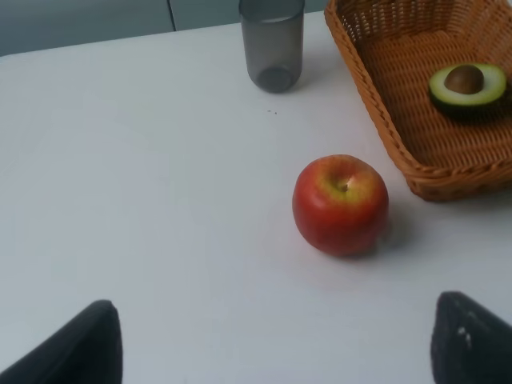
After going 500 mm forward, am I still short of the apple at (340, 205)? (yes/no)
No

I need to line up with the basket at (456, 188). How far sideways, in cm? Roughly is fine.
Maybe 17 cm to the right.

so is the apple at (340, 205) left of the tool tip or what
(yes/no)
No

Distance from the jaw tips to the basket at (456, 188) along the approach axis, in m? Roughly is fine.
About 0.29 m, forward only.

